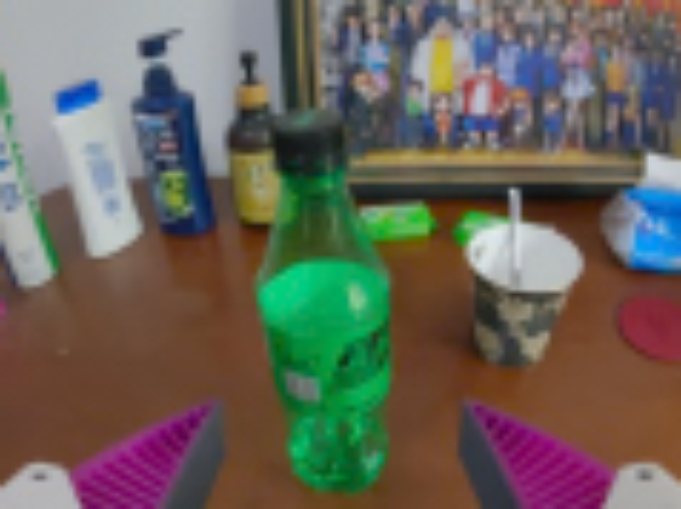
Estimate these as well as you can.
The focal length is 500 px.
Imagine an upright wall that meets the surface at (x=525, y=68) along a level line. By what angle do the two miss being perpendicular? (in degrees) 78 degrees.
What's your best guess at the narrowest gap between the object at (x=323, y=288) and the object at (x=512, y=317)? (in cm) 12.5 centimeters.
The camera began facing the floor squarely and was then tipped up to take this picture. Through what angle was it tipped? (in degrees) 56 degrees.
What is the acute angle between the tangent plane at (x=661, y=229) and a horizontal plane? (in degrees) 70 degrees.
